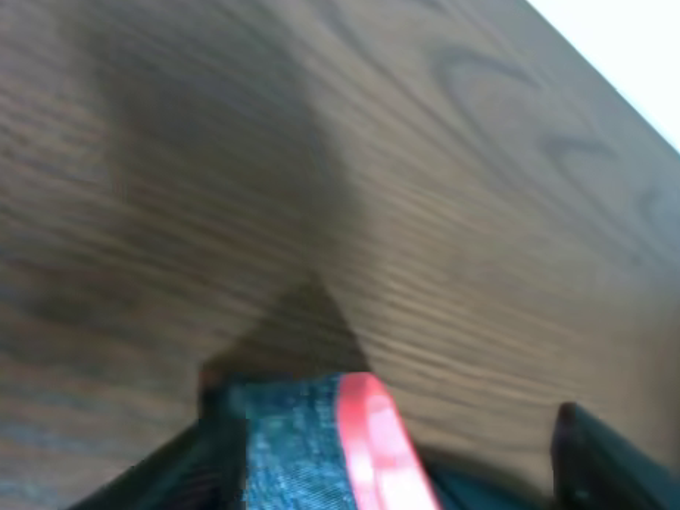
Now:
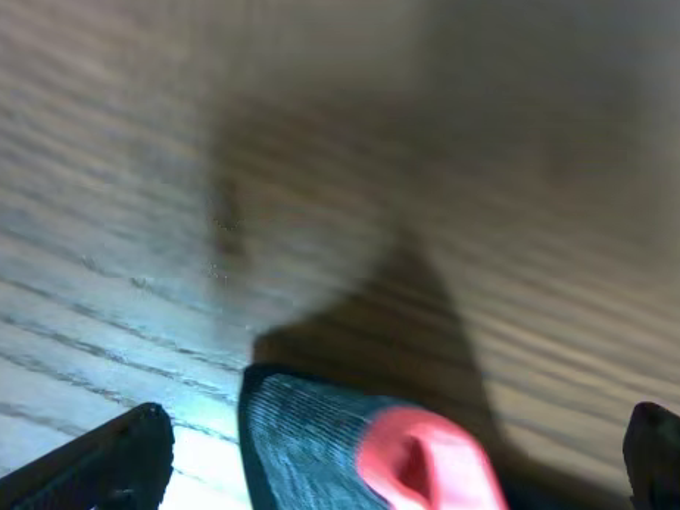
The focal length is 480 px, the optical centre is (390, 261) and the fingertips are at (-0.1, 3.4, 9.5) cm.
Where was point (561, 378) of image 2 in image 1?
[423, 374]
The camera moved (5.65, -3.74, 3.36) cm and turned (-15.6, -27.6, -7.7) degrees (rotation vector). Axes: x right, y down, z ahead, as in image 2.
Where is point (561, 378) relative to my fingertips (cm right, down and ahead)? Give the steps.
Match in image 1: (423, 374)
Lens distortion: small
With the camera's turn undone = (423, 374) rotated by (15.6, 27.6, 7.7) degrees = (670, 267)
Parallax in y = 267 - 378 = -111 px
Pixels from centre = 267 - 261 = 6 px
Depth = (focal length * move down - pixels from centre * move ahead) / parallax = (480 * (-3.74) - 6 * 3.36) / (-111) = (-1795.2 - 20.16) / (-111) = -1815.36 / (-111) = 16.4 cm
Right of the camera = (x - centre x) * depth / focal length = (561 - 390) * 16.4 / 480 = 5.8 cm
Down from the camera = (y - centre y) * depth / focal length = (378 - 261) * 16.4 / 480 = 4.0 cm
From the fingertips = (right, down, depth) - fingertips = (5.8, 4.0, 16.4) - (-0.1, 3.4, 9.5) = (5.9, 0.6, 6.9) cm
If I closed now, would that point be between the fingertips? no
